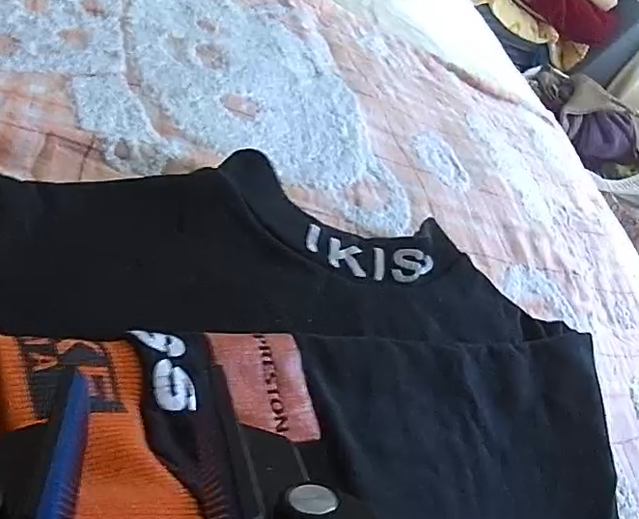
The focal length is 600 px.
The spot at pixel (274, 105) to the spot at pixel (310, 325), how far? Answer in centimetres.
Answer:
17.9 cm.
What is the Euclidean distance between the spot at pixel (414, 286) and the spot at pixel (165, 195)? Answer in centimetres.
Answer:
14.7 cm.
Is the spot at pixel (136, 268) nearer to the camera than the spot at pixel (414, 286), or the other way round?
Answer:
The spot at pixel (136, 268).
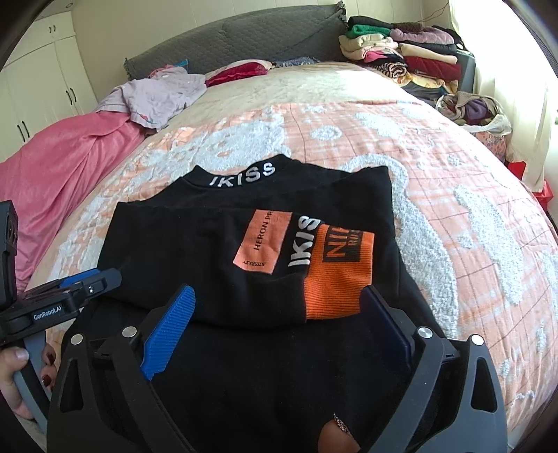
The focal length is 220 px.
The spot at pixel (151, 119) to the spot at pixel (282, 316), how far? Answer in centimetres.
Answer:
85.5 cm.
What is the Euclidean distance between the spot at pixel (363, 55) and the spot at pixel (177, 96)? Answer in centimetres.
Answer:
124.9 cm.
Is the spot at pixel (363, 55) nearer to the camera than the spot at pixel (151, 119), or the other way round?
Answer:
The spot at pixel (151, 119).
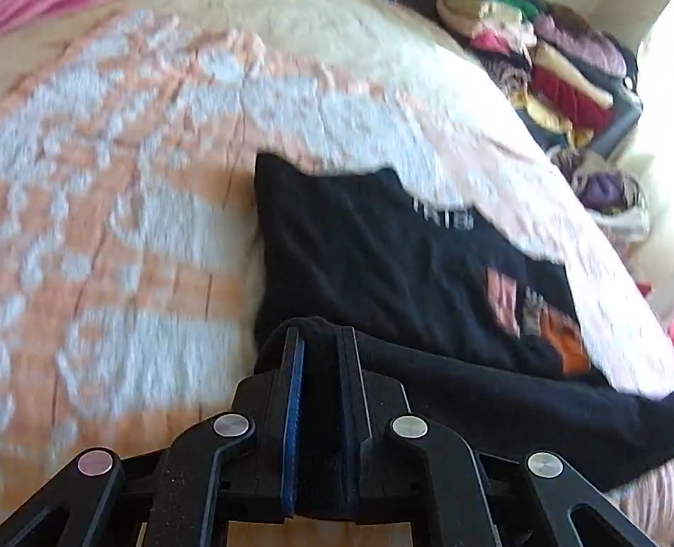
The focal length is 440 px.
The spot at pixel (214, 292) to the spot at pixel (79, 366), how far? Answer in centimetres.
Answer:
10.6 cm.
What is the Euclidean distance between the spot at pixel (86, 366) and the spot at pixel (252, 364)? Answer in centimetres.
Answer:
10.0 cm.
Is the spot at pixel (252, 364) nearer to the camera than the spot at pixel (86, 366), or the other way round?
Answer:
The spot at pixel (86, 366).
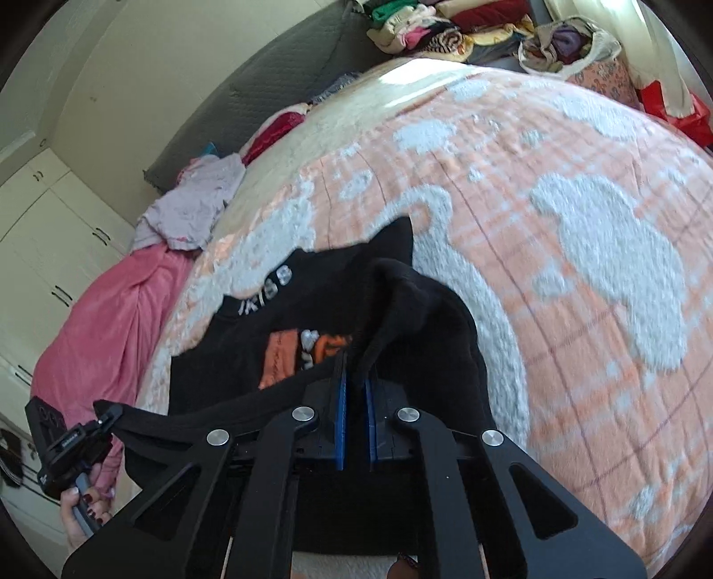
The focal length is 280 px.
The spot at pixel (314, 306) to the spot at pixel (341, 269), how far? Answer in centimetres.
Answer:
4.3 cm.
What is the Euclidean distance between the spot at pixel (249, 164) and the spot at pixel (398, 468)? Answer in centimetres.
Answer:
162.9 cm.
Is the spot at pixel (341, 269) nearer to the camera than the spot at pixel (344, 402), or the other way round?
Answer:
The spot at pixel (344, 402).
